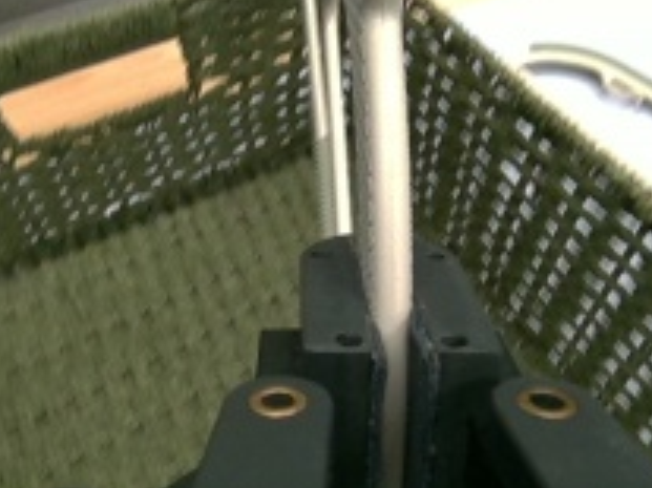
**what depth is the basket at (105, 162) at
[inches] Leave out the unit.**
12.6

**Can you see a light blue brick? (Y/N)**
N

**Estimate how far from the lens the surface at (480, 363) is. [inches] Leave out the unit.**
3.1

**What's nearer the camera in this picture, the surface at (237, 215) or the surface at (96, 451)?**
surface at (96, 451)

